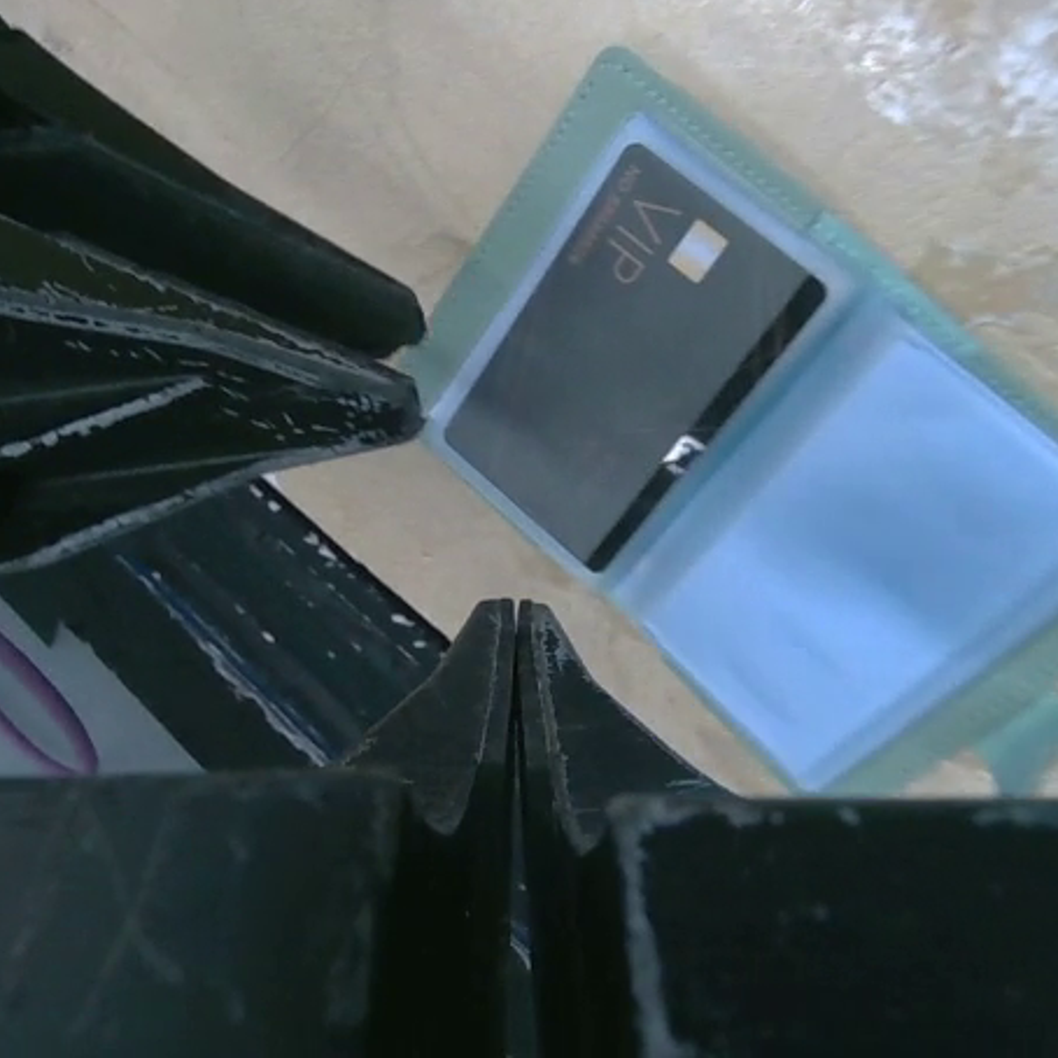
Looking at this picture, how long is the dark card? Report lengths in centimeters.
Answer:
9.0
